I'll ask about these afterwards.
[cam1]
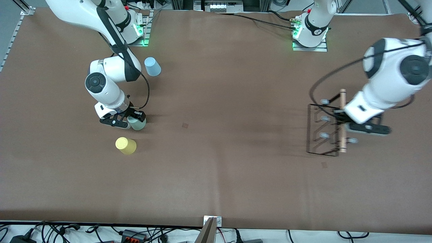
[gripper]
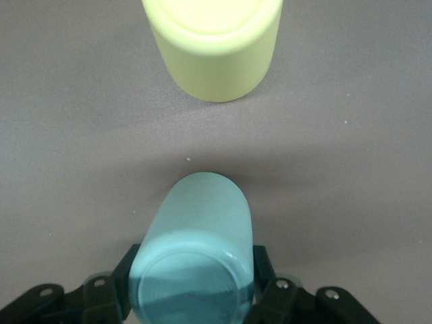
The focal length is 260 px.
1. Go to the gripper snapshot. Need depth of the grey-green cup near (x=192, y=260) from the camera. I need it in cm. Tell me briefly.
About 11.4 centimetres from the camera.
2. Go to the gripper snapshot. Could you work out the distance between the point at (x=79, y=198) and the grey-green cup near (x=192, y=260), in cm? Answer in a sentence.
I'd say 12.1 centimetres.
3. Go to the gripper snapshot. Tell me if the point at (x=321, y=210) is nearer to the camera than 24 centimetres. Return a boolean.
True
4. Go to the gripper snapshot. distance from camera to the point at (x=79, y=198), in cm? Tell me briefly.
Estimated at 19.1 centimetres.
